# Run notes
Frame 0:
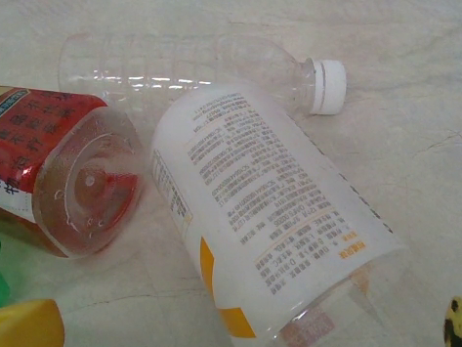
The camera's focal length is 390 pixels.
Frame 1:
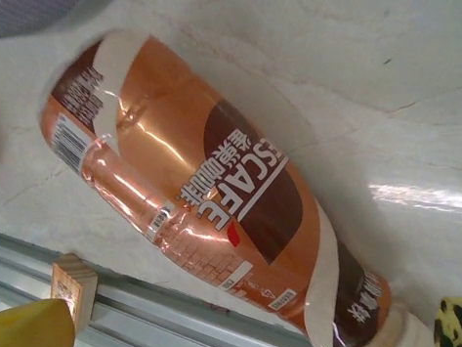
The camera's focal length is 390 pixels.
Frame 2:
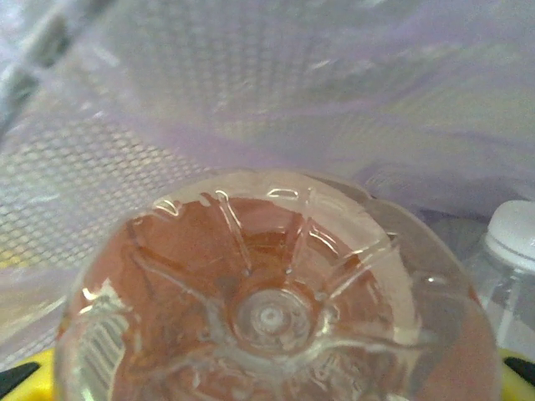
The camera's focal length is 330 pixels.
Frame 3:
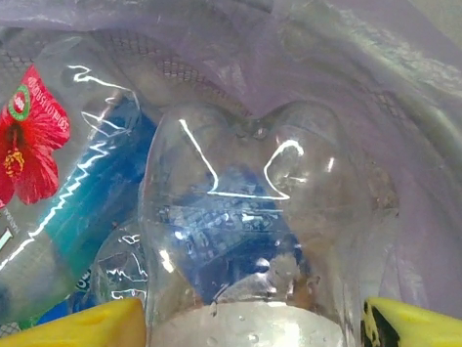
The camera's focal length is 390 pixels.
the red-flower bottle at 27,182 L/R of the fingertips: Left
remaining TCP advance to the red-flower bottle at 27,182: 5 centimeters
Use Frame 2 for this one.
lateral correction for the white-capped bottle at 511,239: Right
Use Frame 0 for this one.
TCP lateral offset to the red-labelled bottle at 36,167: 8 centimeters to the left
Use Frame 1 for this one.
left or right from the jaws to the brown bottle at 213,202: Left
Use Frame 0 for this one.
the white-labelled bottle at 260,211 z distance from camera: 12 centimeters
